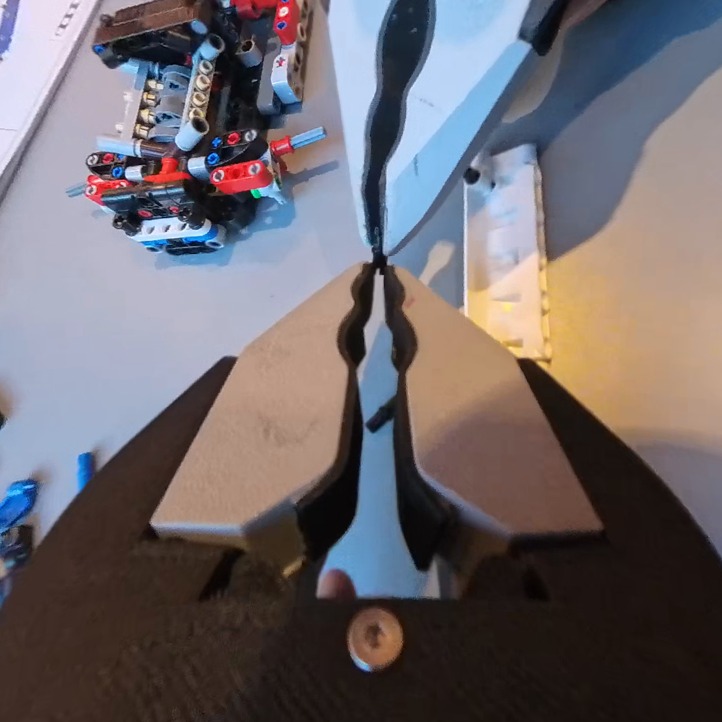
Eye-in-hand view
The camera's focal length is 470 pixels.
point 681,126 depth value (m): 0.154
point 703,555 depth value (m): 0.063
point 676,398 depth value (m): 0.141
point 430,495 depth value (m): 0.071
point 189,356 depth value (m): 0.200
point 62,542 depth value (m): 0.067
